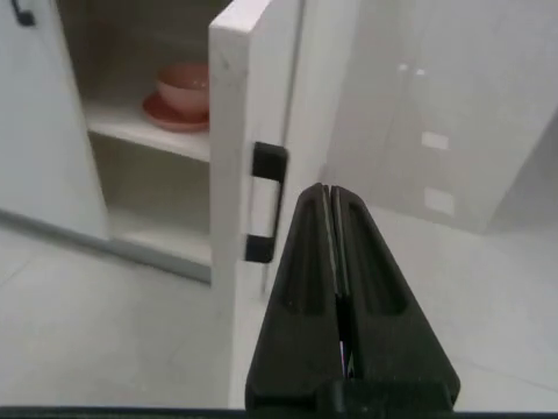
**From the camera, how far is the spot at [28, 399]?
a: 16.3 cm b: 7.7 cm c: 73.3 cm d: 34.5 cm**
c

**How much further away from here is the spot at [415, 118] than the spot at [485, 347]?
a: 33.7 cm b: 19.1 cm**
b

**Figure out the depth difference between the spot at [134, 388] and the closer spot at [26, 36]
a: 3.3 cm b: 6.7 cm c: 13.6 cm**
c

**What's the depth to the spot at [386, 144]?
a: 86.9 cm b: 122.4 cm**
b

